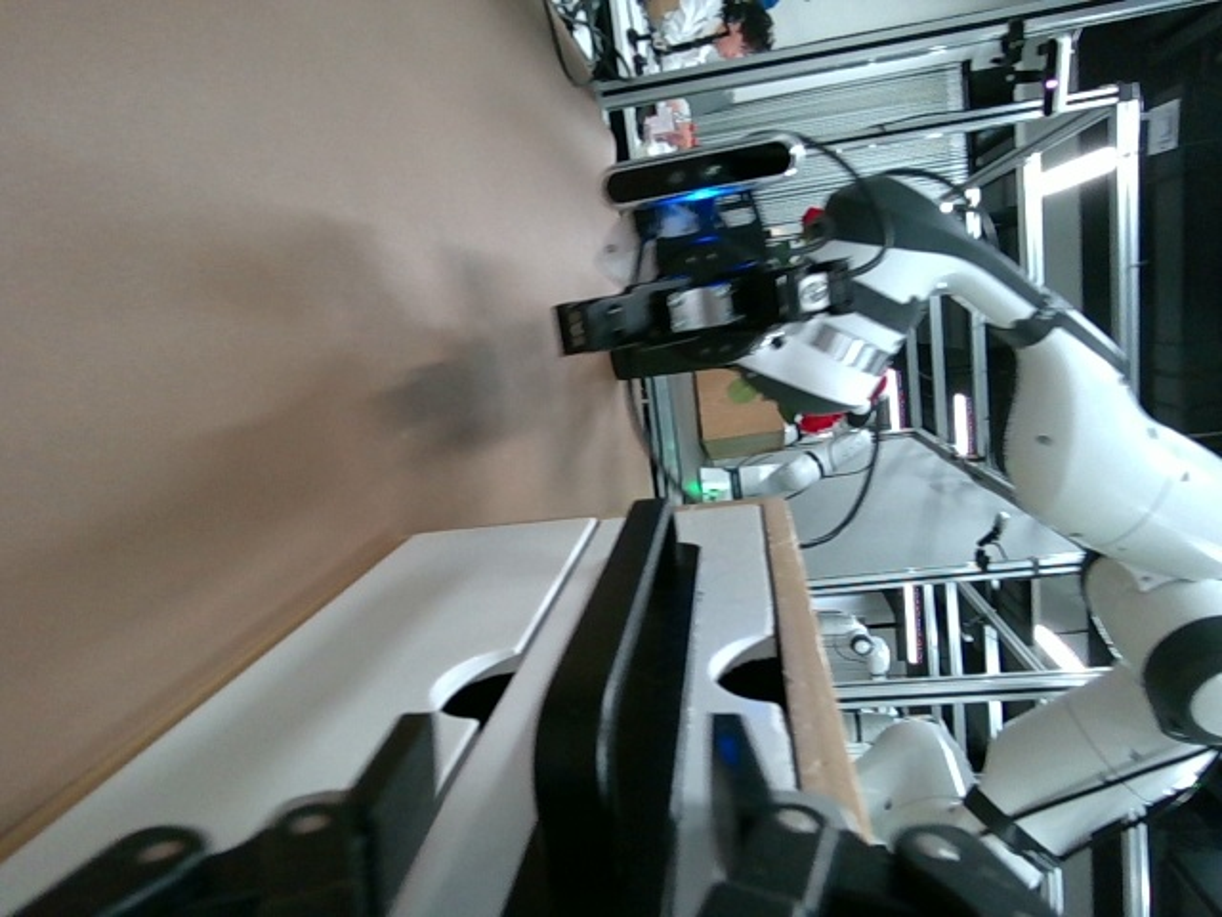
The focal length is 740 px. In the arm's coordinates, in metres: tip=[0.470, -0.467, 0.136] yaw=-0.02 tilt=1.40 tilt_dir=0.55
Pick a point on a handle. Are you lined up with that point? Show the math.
Handle: at (611, 726)
Where the gripper would land if lowered straight down: (31, 768)
Error right in the image ≈ -0.028 m (as if seen from straight overhead; perspective puts the point's pixel right of the landing spot)
Error up in the image ≈ -0.001 m
Image right, in the arm's axes = (cos(yaw), sin(yaw)) = (cos(-0.02), sin(-0.02)) = (1.000, -0.020)
Image up, in the arm's axes = (-sin(yaw), cos(yaw)) = (0.020, 1.000)
Move = error right * image right + error up * image up = -0.028 * (1.000, -0.020) + (-0.001) * (0.020, 1.000) = (-0.028, 0.000) m
New position = tip + move = (0.470, -0.467) + (-0.028, 0.000) = (0.442, -0.467) m
Length of the move = sqrt((-0.028)^2 + 0.000^2) = 0.028 m
Lined up (within 0.02 m)? 0.028 >= 0.02, so no
